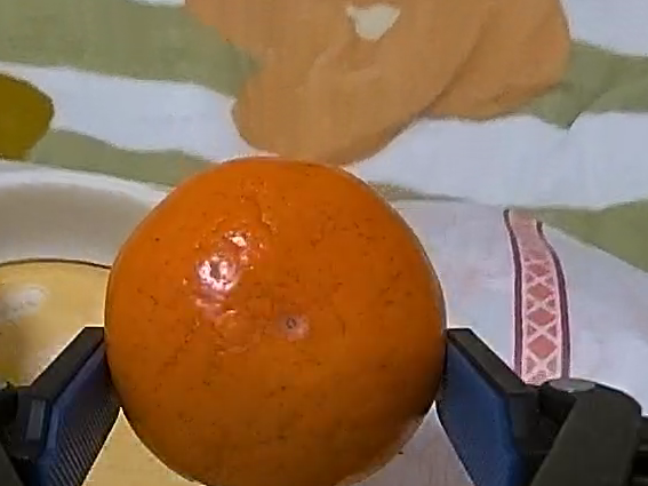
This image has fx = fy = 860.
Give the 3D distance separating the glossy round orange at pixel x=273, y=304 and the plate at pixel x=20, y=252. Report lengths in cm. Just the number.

18.6

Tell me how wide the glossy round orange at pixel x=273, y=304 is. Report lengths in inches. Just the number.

2.1

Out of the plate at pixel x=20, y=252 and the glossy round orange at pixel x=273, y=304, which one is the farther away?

plate

